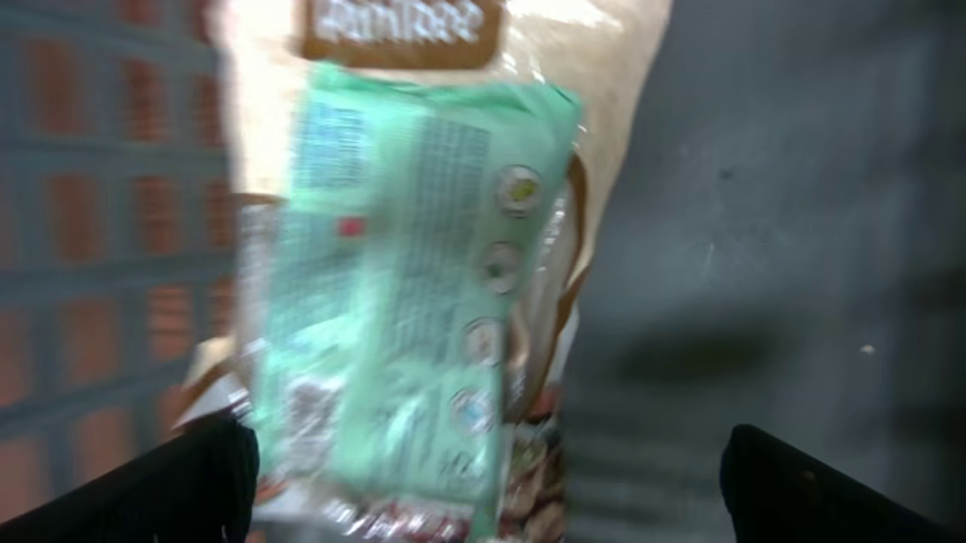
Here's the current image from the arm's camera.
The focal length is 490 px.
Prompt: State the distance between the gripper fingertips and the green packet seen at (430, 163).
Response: About 70 mm

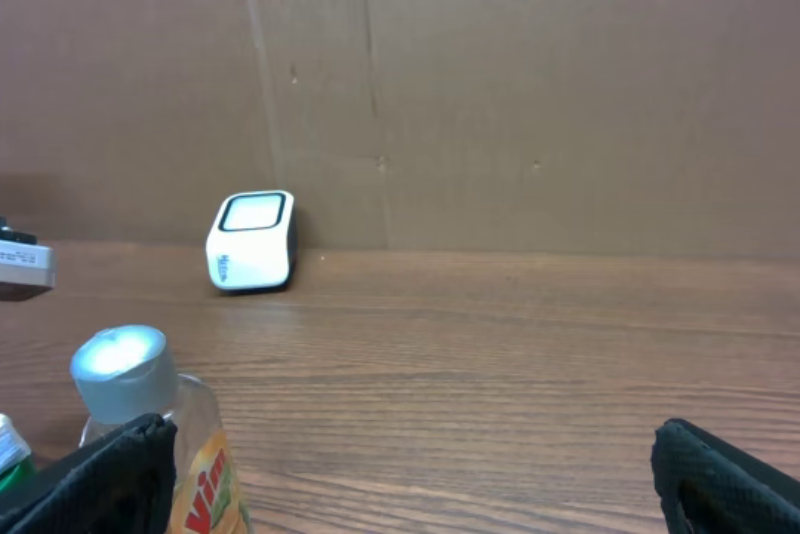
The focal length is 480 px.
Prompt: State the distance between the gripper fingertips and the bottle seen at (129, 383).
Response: About 128 mm

